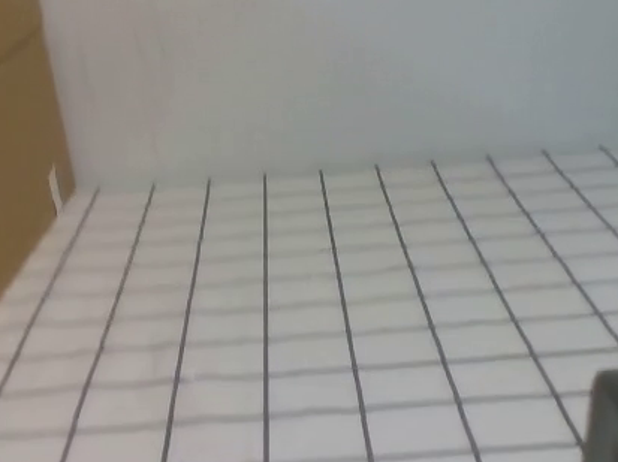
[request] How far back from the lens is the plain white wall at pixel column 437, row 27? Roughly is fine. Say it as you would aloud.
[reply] Seventy-four centimetres.
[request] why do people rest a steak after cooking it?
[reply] resting lets the juices settle so less runs out when you cut it.
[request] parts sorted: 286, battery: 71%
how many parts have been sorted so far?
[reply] 286 parts
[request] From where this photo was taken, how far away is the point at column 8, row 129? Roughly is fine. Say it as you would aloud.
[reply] Sixty-three centimetres.
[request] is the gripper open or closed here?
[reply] i can't tell, since only a blurry dark bit shows at the lower right edge.
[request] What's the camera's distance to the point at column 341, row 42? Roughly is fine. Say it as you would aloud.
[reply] Seventy-four centimetres.
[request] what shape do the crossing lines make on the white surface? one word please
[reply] squares
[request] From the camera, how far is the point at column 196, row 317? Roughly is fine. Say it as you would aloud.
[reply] Fifty-six centimetres.
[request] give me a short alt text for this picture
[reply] white gridded surface by a pale wall
